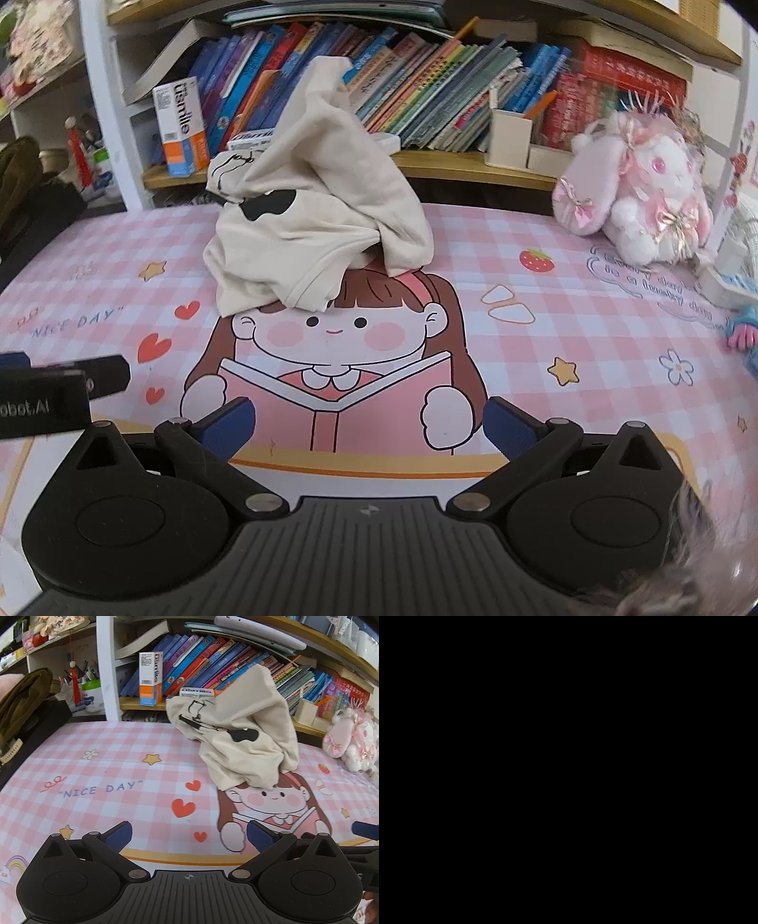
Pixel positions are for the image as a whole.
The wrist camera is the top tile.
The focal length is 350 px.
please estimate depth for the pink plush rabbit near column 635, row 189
Approximately 27.8cm
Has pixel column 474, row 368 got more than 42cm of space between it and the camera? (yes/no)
No
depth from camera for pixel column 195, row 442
Approximately 7.5cm
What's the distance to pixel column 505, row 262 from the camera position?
Approximately 31.9cm
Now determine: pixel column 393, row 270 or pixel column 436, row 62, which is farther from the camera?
Pixel column 436, row 62
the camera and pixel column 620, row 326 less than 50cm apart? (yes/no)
Yes
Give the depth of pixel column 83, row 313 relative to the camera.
Approximately 28.7cm
